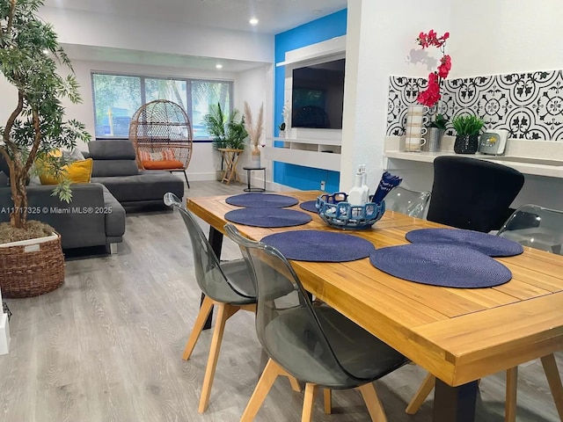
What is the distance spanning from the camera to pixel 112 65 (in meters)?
7.11

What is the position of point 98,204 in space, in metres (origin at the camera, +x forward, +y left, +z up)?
(3.30, 1.42, 0.05)

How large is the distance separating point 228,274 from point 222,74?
681 cm

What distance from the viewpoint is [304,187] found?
609 cm

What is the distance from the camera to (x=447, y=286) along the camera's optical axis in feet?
3.31

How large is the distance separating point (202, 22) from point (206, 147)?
2.67 metres

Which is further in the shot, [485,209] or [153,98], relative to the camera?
[153,98]

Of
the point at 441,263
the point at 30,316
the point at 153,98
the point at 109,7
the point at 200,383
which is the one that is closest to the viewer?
the point at 441,263

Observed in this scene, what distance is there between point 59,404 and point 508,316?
1641 millimetres

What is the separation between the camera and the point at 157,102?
7.23 m

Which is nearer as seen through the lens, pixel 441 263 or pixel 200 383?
pixel 441 263

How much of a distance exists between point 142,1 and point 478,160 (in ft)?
13.9

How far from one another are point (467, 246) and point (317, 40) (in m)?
4.87

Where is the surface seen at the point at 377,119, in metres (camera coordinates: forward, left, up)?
(2.85, -0.65, 0.62)

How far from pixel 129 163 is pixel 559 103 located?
185 inches

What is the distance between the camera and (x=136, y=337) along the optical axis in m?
2.20

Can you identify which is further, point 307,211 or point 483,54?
point 483,54

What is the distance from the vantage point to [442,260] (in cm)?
119

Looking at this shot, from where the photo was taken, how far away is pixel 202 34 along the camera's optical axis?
19.5 ft

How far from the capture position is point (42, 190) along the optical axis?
3057 millimetres

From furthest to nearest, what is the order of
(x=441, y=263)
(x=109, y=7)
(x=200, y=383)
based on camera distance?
(x=109, y=7) → (x=200, y=383) → (x=441, y=263)

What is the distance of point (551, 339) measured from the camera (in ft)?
2.72

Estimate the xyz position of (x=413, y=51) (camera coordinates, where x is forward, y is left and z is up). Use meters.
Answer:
(2.86, -0.89, 1.08)
